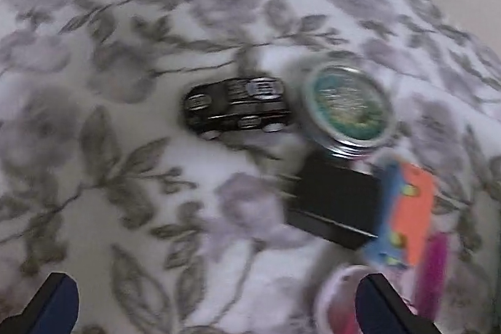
Query: Using depth, how far is the black toy car at pixel column 241, row 103 from the round tin at pixel column 347, row 114?
[a] 4.7 cm [b] 7.0 cm
Result: [b]
Query: How much is the width of the black toy car?
[a] 3.3 cm [b] 4.8 cm
Result: [a]
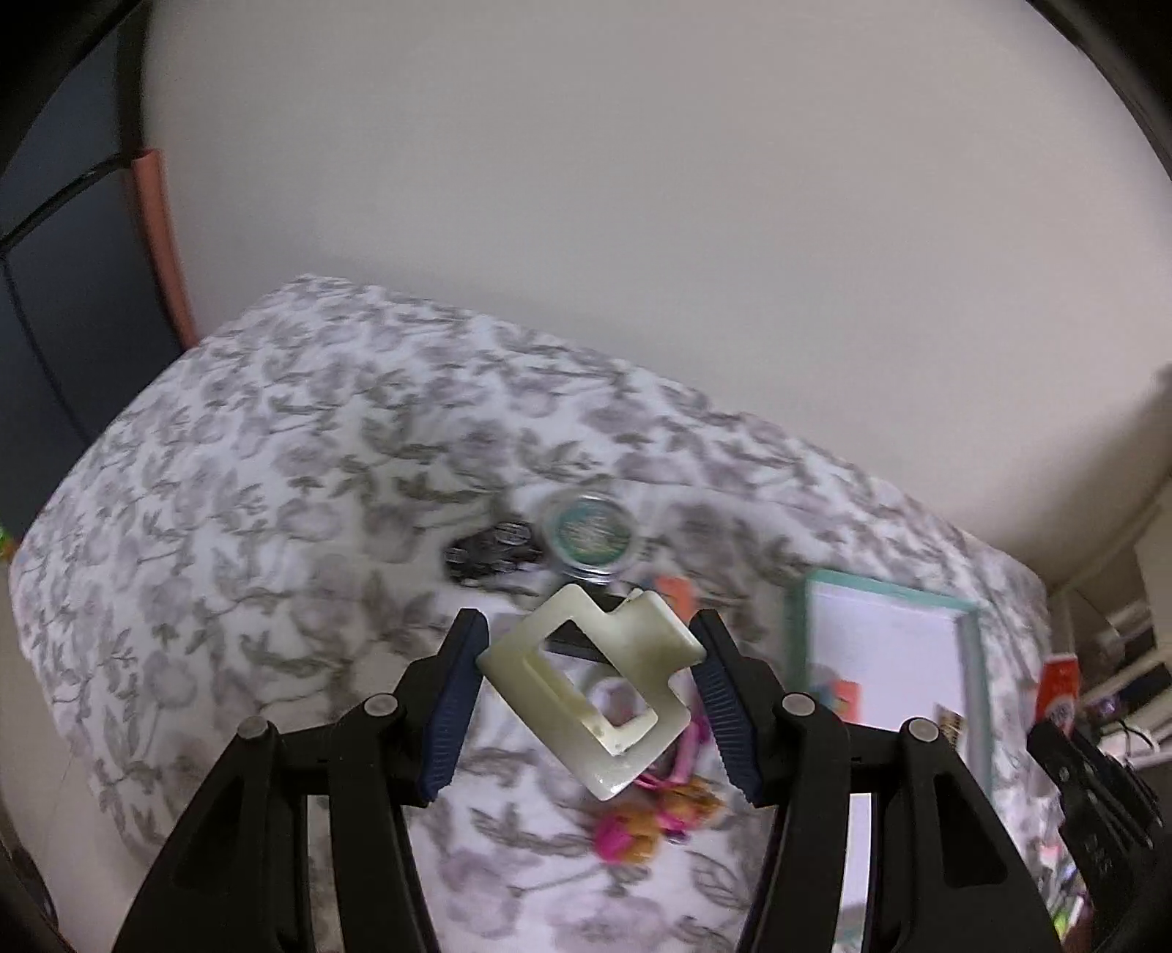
Query: Using depth, how far is the floral cloth at pixel column 238, row 554 from the black toy car at pixel column 506, row 547?
[a] 11.1 cm [b] 23.4 cm [c] 5.3 cm
Result: [b]
